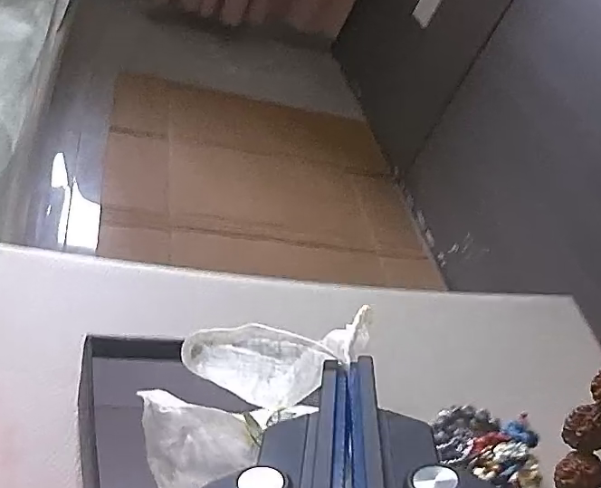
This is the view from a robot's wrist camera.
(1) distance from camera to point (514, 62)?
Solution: 99.8 cm
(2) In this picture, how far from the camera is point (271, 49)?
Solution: 163.4 cm
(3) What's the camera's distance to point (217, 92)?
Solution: 133.8 cm
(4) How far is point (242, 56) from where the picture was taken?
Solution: 152.8 cm
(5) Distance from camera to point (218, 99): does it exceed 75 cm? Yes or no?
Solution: yes
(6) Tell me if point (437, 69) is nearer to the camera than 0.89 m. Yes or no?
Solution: no
